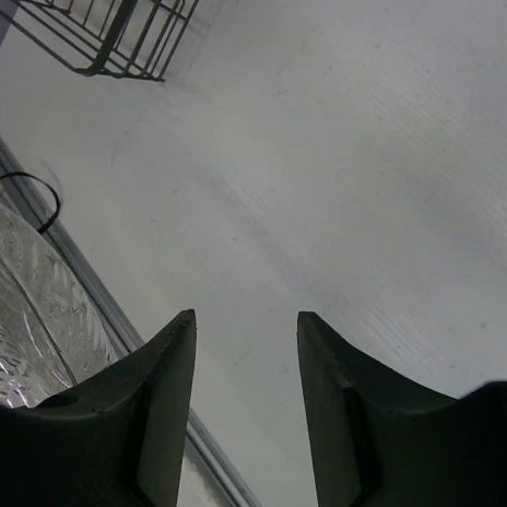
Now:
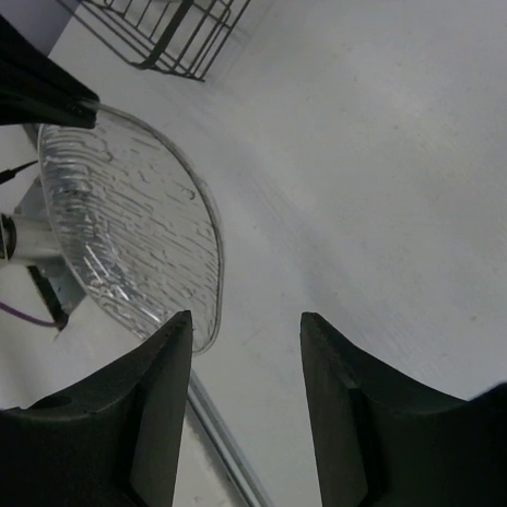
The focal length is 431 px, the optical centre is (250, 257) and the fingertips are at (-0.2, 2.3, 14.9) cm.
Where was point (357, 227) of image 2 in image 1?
[347, 233]
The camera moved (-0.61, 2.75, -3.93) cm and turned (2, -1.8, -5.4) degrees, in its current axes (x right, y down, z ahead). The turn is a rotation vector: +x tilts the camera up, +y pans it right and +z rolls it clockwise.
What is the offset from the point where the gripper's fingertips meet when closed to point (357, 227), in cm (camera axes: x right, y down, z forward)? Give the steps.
In image 1: (347, 233)
Lens distortion: small
Without the rotation = (347, 233) rotated by (-2, 1.8, 5.4) degrees = (362, 258)
Parallax in y = 258 - 227 = 31 px
Pixels from centre = 258 - 257 = 1 px
Depth = (focal length * move down - pixels from centre * move ahead) / parallax = (431 * 2.75 - 1 * (-3.93)) / 31 = (1185.25 - (-3.93)) / 31 = 1189.18 / 31 = 38.4 cm
Right of the camera = (x - centre x) * depth / focal length = (357 - 250) * 38.4 / 431 = 9.5 cm
Down from the camera = (y - centre y) * depth / focal length = (227 - 257) * 38.4 / 431 = -2.7 cm
Offset = (right, down, depth) - fingertips = (9.5, -2.7, 38.4) - (-0.2, 2.3, 14.9) = (9.7, -5.0, 23.5) cm
Would closing now pinch that exact spot? no
